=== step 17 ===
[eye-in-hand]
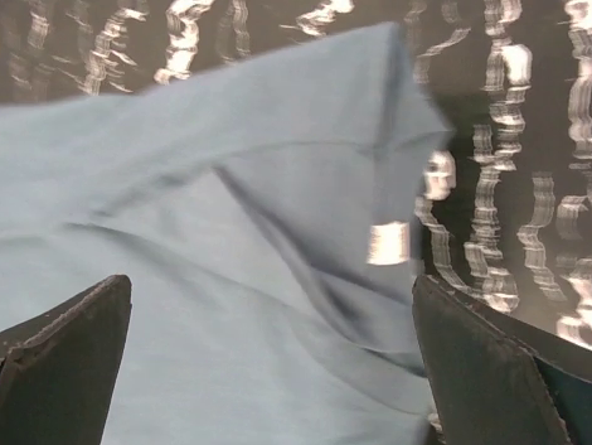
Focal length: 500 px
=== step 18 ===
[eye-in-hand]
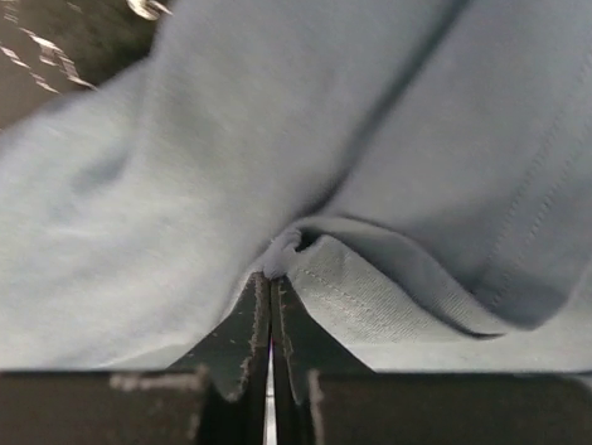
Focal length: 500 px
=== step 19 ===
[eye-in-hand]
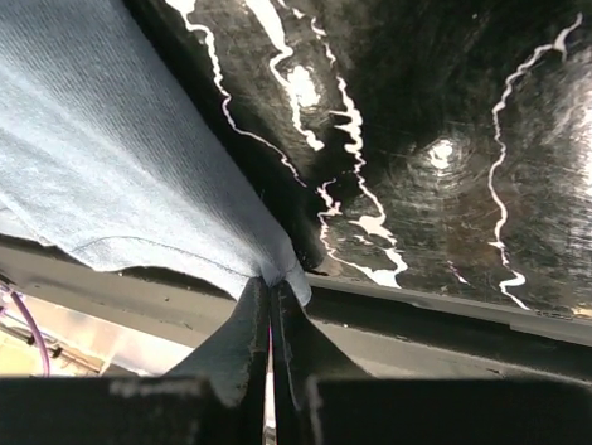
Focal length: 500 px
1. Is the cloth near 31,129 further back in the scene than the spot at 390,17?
yes
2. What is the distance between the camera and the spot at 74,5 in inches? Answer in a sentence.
It's 3.1 inches away.
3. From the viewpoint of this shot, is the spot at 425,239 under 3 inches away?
no
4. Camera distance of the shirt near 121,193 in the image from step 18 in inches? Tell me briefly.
6.4 inches or so.
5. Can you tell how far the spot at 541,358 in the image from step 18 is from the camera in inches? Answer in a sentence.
That's 6.3 inches.
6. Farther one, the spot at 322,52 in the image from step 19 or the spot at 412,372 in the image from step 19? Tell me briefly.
Probably the spot at 412,372 in the image from step 19.
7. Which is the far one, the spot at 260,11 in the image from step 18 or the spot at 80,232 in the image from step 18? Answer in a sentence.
The spot at 80,232 in the image from step 18 is deeper.
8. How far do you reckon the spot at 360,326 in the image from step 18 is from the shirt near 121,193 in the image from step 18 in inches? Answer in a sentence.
They're about 3.6 inches apart.
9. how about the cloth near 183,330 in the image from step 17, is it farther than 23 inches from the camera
no
